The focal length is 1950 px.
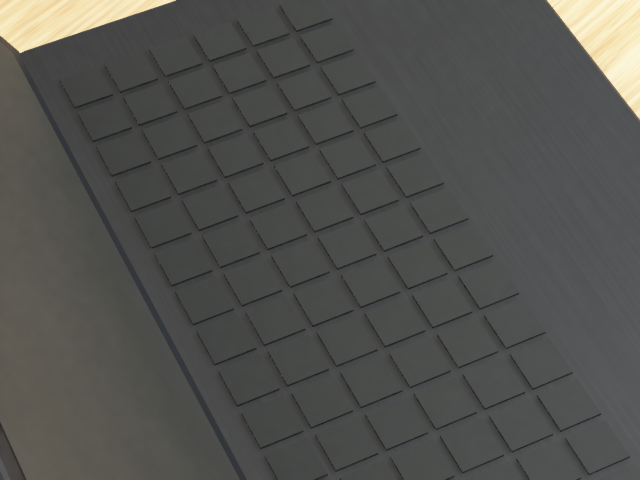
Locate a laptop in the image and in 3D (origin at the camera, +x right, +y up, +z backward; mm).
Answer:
(318, 247), at (-1, -3, -714)

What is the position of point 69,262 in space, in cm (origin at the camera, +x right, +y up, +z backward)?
(-8.1, -0.7, -63.2)

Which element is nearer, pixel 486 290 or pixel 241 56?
pixel 486 290

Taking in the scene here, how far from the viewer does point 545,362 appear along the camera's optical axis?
682mm

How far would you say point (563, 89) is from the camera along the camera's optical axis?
762 millimetres

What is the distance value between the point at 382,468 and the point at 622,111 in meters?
0.188

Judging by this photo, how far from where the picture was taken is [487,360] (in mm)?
683

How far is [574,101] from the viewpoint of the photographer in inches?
29.86

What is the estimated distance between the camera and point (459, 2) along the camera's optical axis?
791 mm

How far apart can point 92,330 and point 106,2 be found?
24.0 cm

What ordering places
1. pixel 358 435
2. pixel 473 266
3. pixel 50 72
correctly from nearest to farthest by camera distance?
pixel 358 435
pixel 473 266
pixel 50 72

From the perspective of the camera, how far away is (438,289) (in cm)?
70.1

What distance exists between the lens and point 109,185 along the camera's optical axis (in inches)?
28.78

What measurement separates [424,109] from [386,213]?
55mm

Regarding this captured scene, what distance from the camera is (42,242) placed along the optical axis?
61.9 cm

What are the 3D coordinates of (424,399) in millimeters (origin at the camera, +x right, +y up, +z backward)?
(36, -55, -672)

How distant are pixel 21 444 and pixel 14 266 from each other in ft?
0.342

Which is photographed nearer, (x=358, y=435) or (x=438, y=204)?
(x=358, y=435)
